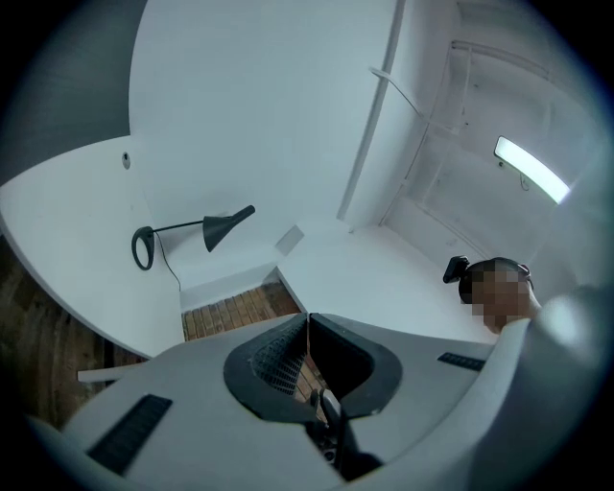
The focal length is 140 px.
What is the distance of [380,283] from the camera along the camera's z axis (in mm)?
1003

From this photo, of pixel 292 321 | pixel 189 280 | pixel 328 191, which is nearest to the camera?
pixel 292 321

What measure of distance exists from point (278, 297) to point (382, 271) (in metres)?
0.844

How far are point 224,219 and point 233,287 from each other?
0.516 meters

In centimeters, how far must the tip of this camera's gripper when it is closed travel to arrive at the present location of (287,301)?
88.2

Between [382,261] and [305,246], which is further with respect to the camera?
[382,261]

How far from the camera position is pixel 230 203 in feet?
2.213

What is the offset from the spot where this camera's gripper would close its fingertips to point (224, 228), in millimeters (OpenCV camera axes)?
(-316, -113, 394)

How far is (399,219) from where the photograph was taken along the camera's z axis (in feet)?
5.163

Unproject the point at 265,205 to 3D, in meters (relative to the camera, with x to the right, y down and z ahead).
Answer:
(-0.230, -0.224, 0.800)

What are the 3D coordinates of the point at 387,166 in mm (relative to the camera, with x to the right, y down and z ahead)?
(726, -695, 1091)

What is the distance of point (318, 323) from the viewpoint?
89 millimetres

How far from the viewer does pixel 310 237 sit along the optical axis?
992mm

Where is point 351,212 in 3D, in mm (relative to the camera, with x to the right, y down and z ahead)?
(409, -283, 1224)

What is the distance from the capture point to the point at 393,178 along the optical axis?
1.269 metres

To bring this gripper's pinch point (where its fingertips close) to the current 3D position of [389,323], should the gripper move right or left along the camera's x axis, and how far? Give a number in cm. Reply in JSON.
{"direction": "right", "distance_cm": 52.2}

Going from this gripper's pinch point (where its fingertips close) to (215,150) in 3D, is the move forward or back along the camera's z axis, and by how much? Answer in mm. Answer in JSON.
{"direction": "forward", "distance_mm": 372}

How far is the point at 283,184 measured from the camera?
77.7cm

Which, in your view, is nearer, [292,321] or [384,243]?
[292,321]

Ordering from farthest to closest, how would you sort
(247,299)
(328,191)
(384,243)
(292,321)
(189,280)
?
(384,243) > (328,191) > (247,299) > (189,280) > (292,321)

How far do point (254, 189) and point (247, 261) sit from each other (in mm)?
446

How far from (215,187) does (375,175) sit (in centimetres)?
117.5

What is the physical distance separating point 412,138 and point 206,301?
216.4cm

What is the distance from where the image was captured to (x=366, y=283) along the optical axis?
38.75 inches

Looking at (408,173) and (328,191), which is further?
(408,173)

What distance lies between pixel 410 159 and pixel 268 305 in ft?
6.232

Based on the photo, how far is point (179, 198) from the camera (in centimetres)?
51.0
